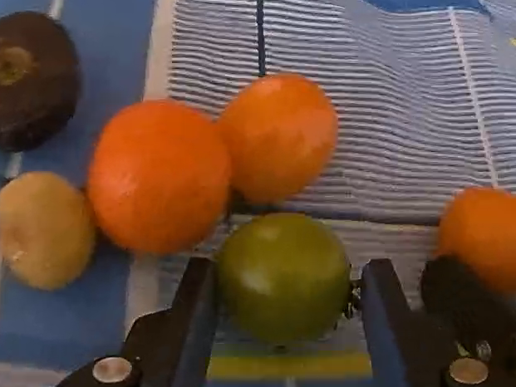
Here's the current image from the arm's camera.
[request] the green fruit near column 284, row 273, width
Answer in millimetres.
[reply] 29mm
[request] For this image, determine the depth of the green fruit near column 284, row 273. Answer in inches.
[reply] 4.1in
